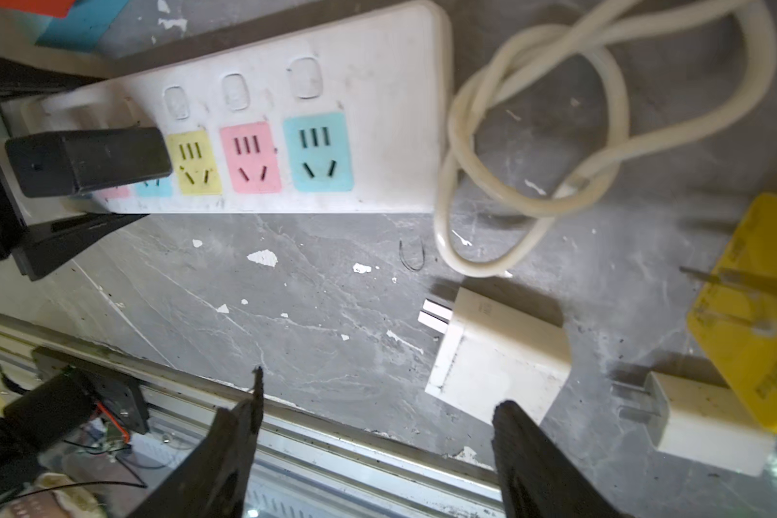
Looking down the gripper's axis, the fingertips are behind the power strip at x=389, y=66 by 8.2cm.
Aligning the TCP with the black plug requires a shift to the left.
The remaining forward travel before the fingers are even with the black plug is 9.0cm.
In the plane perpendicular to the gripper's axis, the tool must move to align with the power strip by 0.7cm to the right and 8.5cm up.
